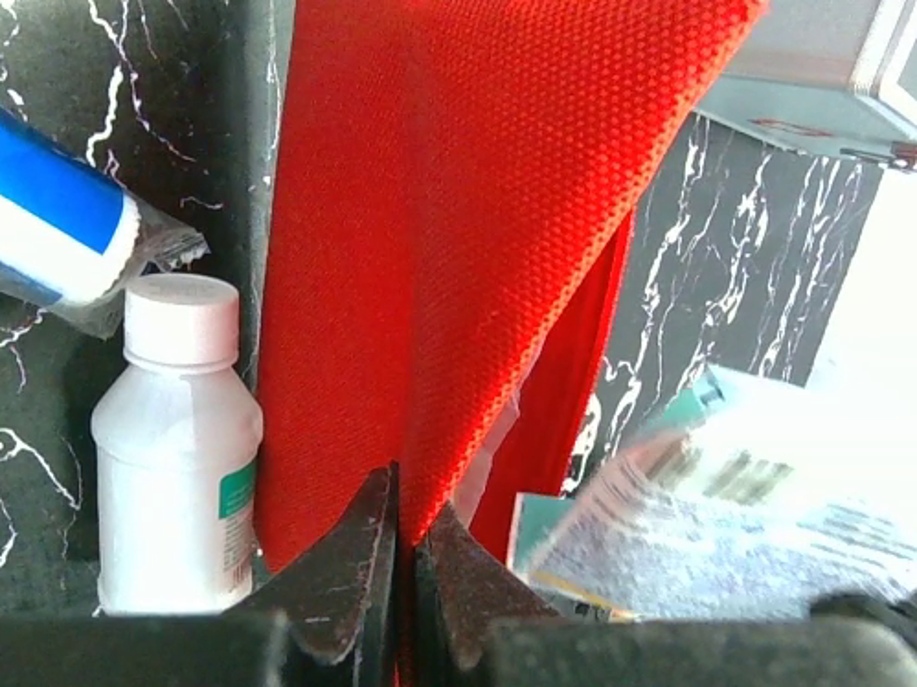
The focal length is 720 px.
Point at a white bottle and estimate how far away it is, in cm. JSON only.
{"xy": [177, 425], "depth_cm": 18.4}
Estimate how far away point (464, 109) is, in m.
0.096
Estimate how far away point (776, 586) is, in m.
0.139
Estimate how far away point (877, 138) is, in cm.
27.6
